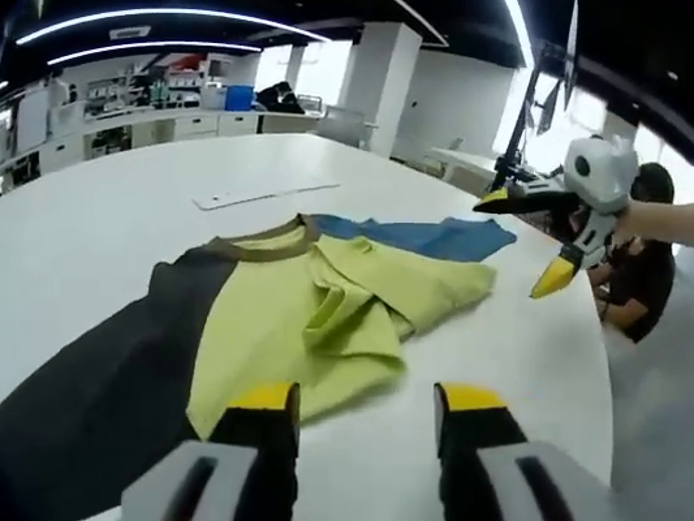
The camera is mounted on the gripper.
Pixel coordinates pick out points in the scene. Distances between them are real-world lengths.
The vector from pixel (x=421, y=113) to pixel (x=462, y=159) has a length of 122.5 in.
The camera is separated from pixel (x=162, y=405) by 4.9 in.
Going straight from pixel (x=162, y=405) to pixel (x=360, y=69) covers 193.5 in.
